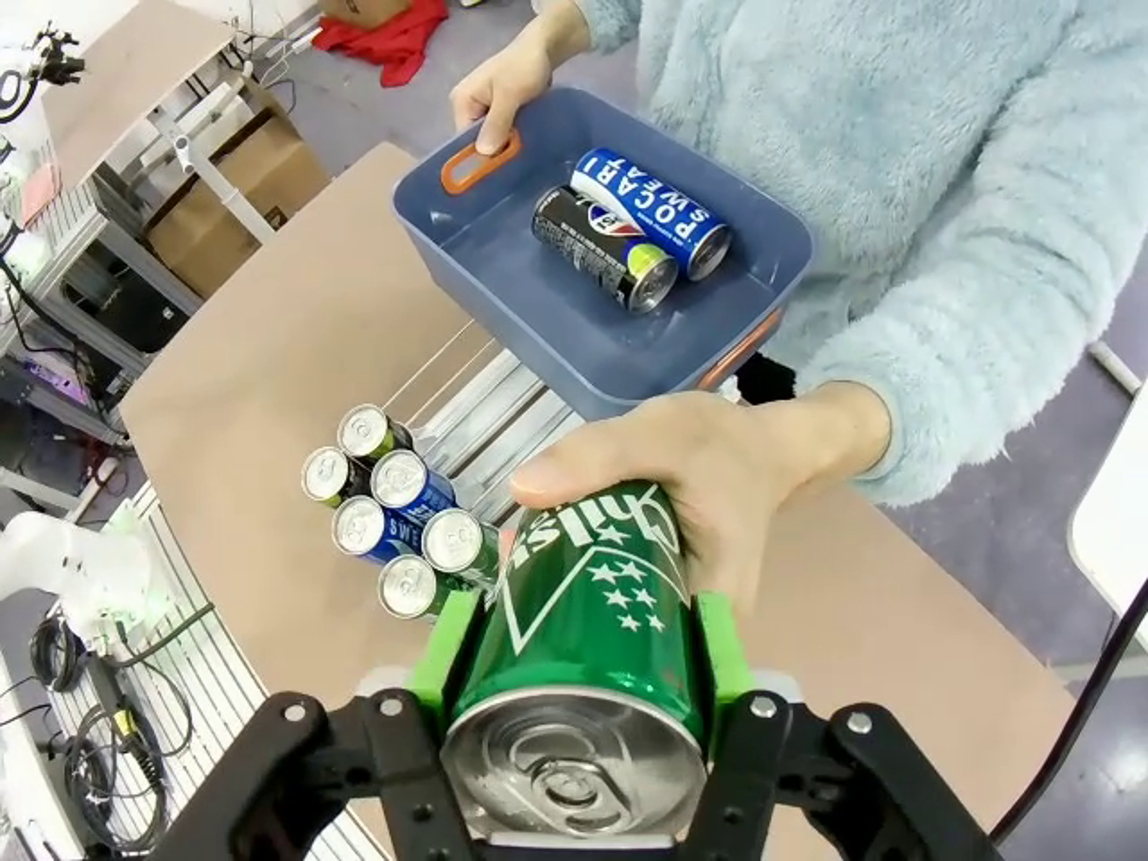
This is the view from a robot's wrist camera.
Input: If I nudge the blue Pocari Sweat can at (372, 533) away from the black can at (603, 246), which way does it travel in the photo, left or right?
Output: left
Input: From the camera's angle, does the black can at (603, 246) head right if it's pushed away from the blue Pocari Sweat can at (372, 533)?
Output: yes
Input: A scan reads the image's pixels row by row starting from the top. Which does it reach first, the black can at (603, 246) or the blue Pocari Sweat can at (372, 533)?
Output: the black can
